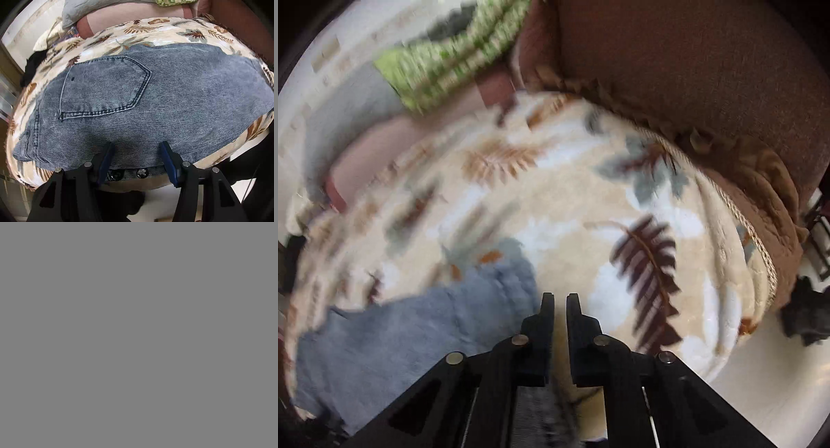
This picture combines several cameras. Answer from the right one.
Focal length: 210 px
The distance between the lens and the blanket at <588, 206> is 221 millimeters.
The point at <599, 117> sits 331 millimeters from the camera.
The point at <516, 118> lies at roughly 411 millimeters from the camera.
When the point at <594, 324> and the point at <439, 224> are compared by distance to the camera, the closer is the point at <594, 324>.
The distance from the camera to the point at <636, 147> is 265 millimeters.
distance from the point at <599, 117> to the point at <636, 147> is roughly 119 millimeters
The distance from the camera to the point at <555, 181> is 257 millimeters.
